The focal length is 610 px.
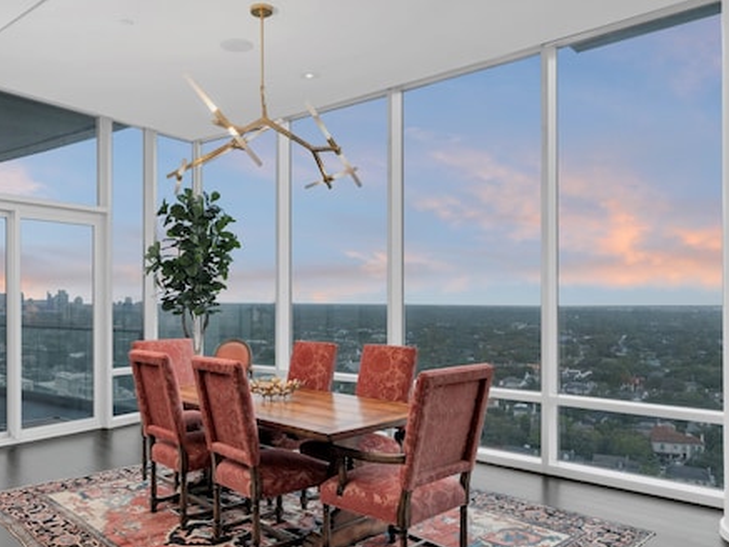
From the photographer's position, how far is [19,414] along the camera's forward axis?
5.55 meters

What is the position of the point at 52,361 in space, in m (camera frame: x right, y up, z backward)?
(-3.22, -0.90, -5.98)

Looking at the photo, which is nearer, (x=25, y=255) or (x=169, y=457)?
(x=169, y=457)

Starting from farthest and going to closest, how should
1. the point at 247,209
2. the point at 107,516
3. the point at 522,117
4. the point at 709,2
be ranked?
the point at 247,209, the point at 522,117, the point at 709,2, the point at 107,516

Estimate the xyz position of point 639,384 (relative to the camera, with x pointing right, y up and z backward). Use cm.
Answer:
(200, -82, -469)

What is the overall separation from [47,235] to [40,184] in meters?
0.52

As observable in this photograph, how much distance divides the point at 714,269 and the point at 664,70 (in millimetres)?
1468

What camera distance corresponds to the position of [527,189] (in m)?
5.25

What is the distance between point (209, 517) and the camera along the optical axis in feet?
12.2

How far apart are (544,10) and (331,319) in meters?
3.41

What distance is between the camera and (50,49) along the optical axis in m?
4.51

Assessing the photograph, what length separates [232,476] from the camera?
125 inches

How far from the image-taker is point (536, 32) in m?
4.71

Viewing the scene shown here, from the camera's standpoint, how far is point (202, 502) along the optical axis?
3.67 m

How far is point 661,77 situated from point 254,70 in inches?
122

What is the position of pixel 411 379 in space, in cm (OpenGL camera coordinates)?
(31, -72, -417)

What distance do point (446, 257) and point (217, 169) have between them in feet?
10.8

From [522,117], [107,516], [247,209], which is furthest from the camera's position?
[247,209]

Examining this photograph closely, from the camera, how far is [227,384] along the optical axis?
3.08 meters

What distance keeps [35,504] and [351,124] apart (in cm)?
444

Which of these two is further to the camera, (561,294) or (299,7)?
(561,294)

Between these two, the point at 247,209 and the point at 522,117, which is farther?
the point at 247,209

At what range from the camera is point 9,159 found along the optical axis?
18.5 feet
